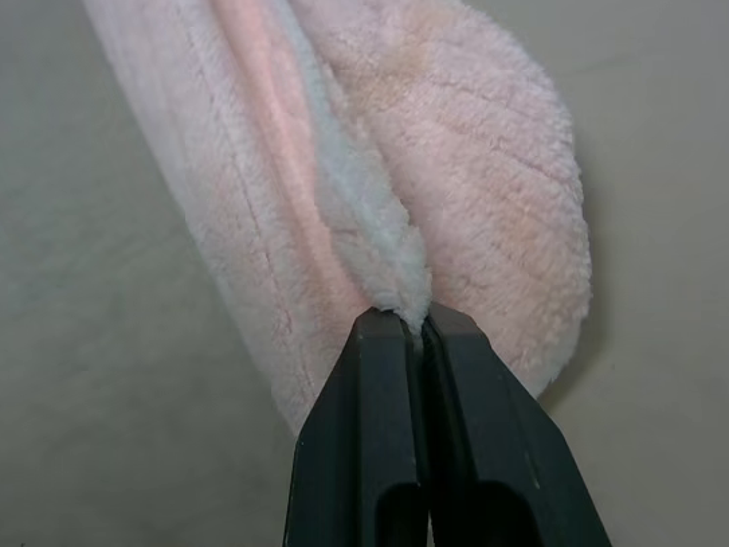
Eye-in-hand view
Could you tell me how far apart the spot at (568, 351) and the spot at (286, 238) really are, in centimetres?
6.3 cm
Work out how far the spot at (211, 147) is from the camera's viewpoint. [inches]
4.8 in
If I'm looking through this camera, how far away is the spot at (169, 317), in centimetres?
14.1 cm
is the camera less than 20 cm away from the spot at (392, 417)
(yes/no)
yes
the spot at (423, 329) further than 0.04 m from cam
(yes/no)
yes
